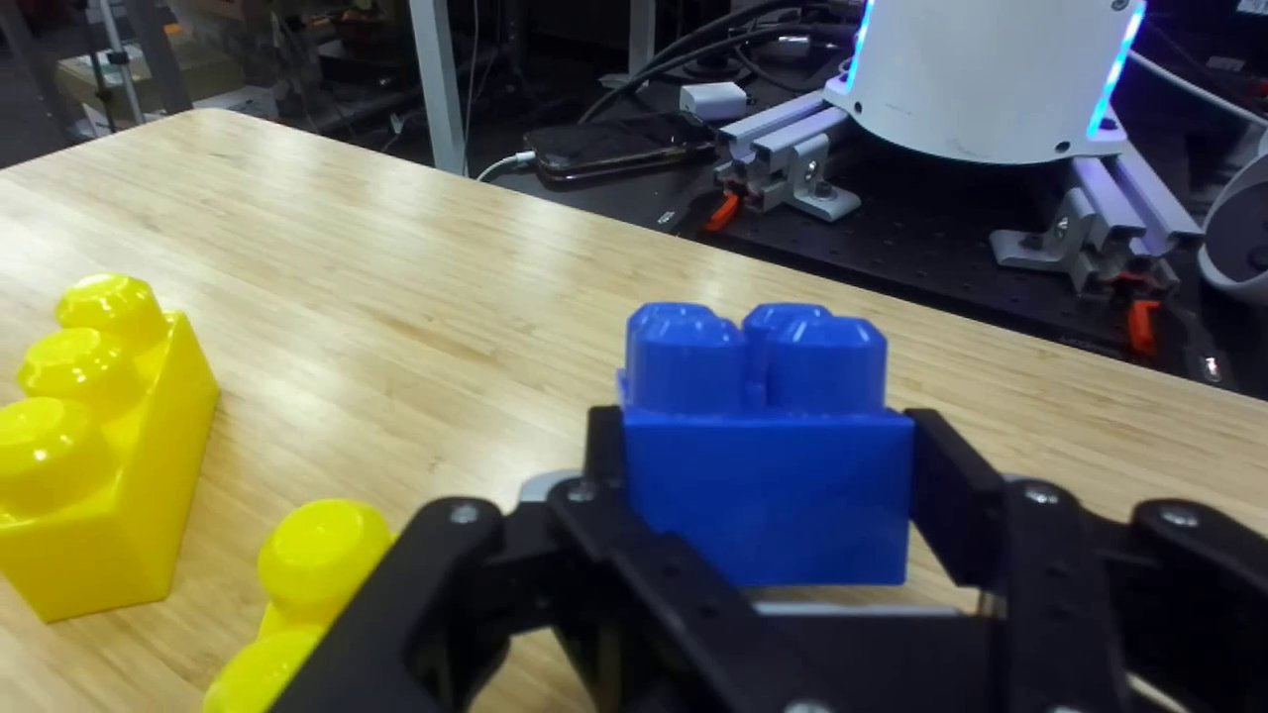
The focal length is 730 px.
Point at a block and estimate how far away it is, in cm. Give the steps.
Position in the image: (103, 432)
Edges: (54, 619), (139, 280)
Span in pixels = √((139 - 54)² + (619 - 280)²) = 349 px
Actual span ≈ 9.9 cm
Depth = focal length × actual span / span in pixels = 730 × 9.9 / 349 = 20.7 cm
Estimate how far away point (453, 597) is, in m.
0.097
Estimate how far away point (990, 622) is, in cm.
9.5
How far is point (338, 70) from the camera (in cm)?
230.2
